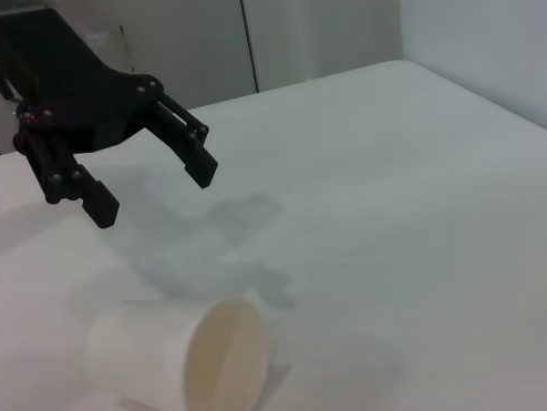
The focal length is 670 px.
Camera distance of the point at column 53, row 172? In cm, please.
Roughly 36.8 cm.

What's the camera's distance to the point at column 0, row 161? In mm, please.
The depth is 729 mm.

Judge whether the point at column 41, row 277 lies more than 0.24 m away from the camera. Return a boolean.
true

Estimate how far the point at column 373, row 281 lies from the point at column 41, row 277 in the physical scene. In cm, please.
Approximately 25.6 cm.

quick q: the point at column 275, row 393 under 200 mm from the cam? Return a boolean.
false

